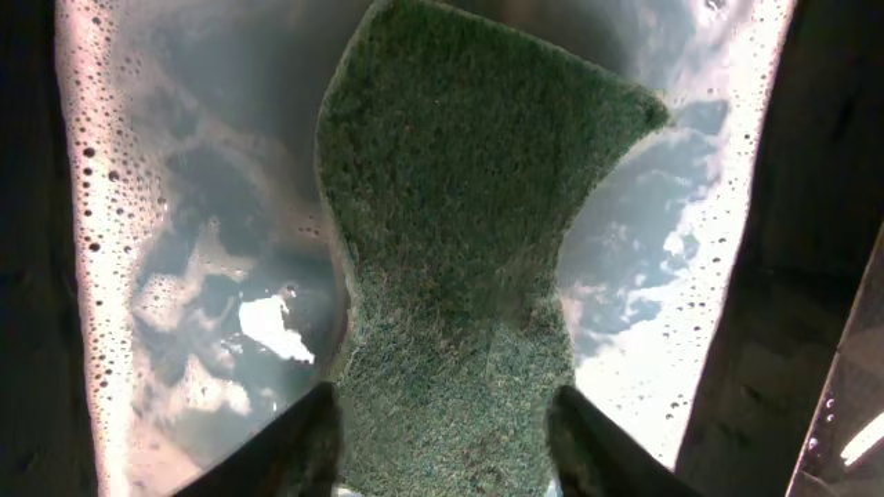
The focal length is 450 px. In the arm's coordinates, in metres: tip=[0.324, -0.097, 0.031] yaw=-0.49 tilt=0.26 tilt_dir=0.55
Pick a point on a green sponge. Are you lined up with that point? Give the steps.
Green sponge: pixel (477, 126)
Going straight down, the gripper lands at: (436, 385)
Gap right in the image ~ 0.008 m
Gap up in the image ~ 0.059 m
Image right, in the arm's axes = (cos(yaw), sin(yaw)) = (cos(-0.49), sin(-0.49)) = (0.882, -0.471)
Image up, in the arm's axes = (-sin(yaw), cos(yaw)) = (0.471, 0.882)
Move = gap right * image right + gap up * image up = 0.008 * (0.882, -0.471) + 0.059 * (0.471, 0.882) = (0.035, 0.048) m
New position = tip + move = (0.324, -0.097) + (0.035, 0.048) = (0.359, -0.049) m
Length of the move = sqrt(0.035**2 + 0.048**2) = 0.059 m
Lined up (within 0.02 m)? 0.059 >= 0.02, so no
